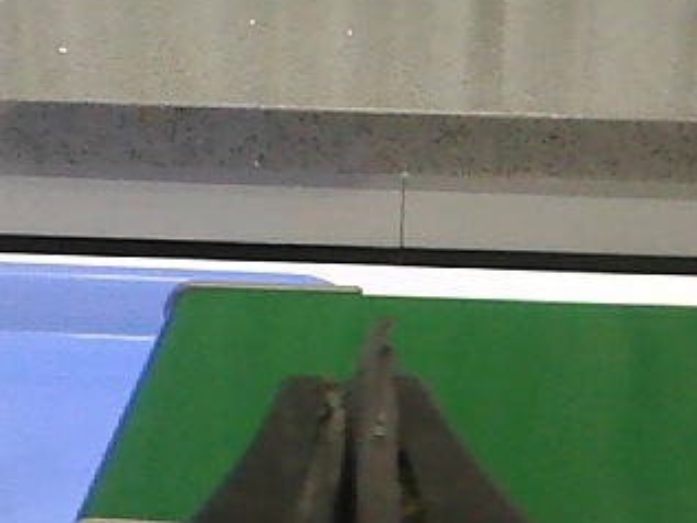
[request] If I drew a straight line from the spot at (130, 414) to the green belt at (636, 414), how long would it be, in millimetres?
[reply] Roughly 170 millimetres in a straight line.
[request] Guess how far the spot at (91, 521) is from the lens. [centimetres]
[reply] Roughly 31.2 centimetres.
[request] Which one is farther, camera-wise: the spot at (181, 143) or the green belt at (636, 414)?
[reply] That would be the spot at (181, 143).
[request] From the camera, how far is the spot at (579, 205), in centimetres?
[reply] 61.8 centimetres, roughly.
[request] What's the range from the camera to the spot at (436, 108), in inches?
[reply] It's 23.3 inches away.
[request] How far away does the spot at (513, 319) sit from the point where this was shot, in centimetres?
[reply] Estimated at 42.5 centimetres.
